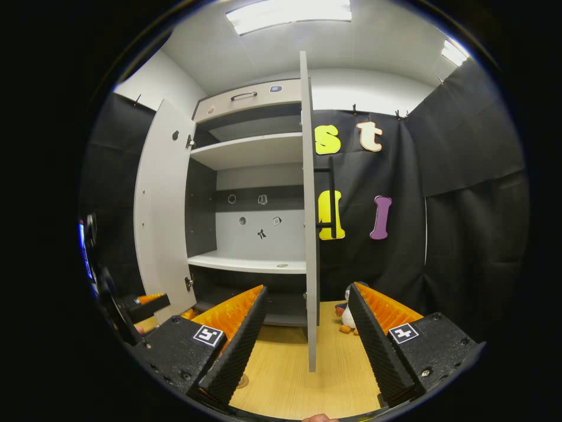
Can you estimate how far the spot at column 273, row 291 is from the spot at column 360, row 261 (millimeters)? Tell me briefly.
Straight line: 568 mm.
Estimate the camera's range to the spot at column 273, row 169. Use millimeters. Tell me briefly.
I'd estimate 819 mm.
The spot at column 360, row 261 vs the spot at column 339, row 347: is the first one nearer the camera? (Y/N)
N
Quick one: depth of the spot at column 296, row 350 (millimeters)? Tell me briefly.
I'd estimate 377 mm.
